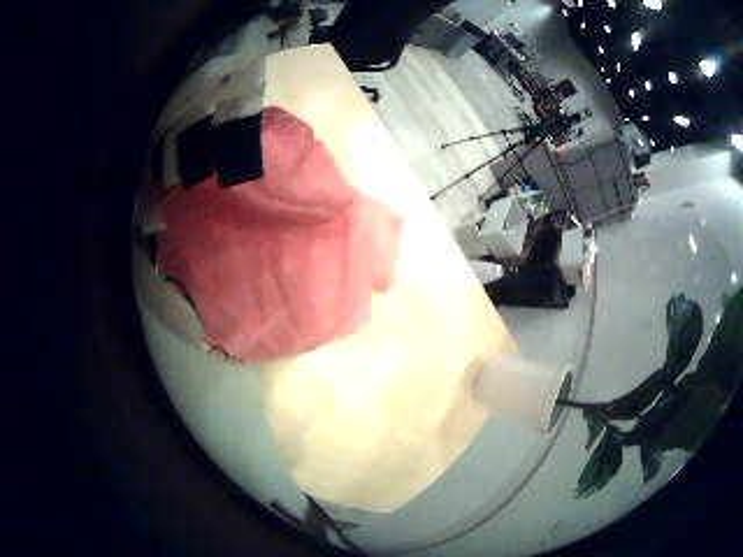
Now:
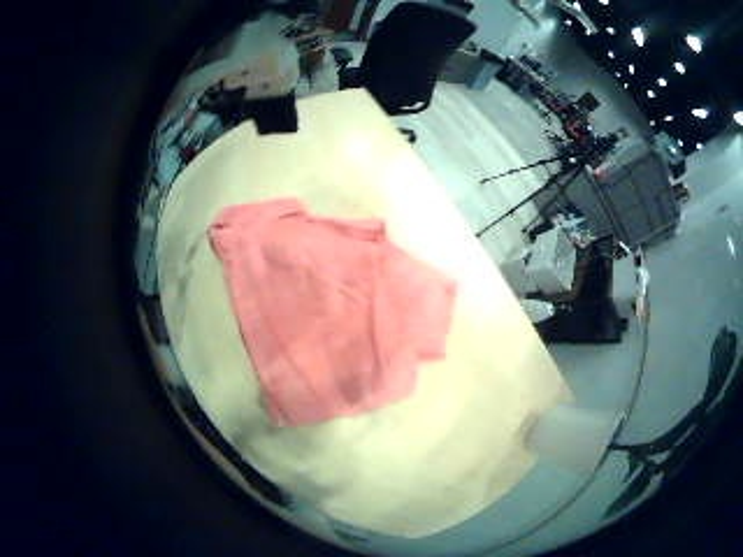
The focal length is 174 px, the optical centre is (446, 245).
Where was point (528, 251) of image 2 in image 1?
[481, 217]
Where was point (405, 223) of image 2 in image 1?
[351, 162]
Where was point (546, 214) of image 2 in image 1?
[503, 184]
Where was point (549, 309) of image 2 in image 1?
[498, 271]
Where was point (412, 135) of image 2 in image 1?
[374, 95]
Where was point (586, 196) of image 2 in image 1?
[544, 170]
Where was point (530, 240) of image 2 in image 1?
[485, 207]
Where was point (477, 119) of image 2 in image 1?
[445, 85]
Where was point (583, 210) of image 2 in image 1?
[540, 183]
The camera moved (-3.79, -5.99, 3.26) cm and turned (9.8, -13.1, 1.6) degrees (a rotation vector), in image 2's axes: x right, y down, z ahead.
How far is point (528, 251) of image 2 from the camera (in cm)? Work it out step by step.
Match in image 1: (481, 217)
Lens distortion: small
With the camera's turn undone = (481, 217) rotated by (-9.8, 13.1, -1.6) degrees = (524, 245)
Disparity in y = 245 - 251 = -6 px, too small to triangulate
Estimated depth: about 127.1 cm
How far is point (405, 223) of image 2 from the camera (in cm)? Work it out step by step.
Match in image 1: (351, 162)
Lens distortion: too large to triangulate
Estimated depth: about 31.1 cm
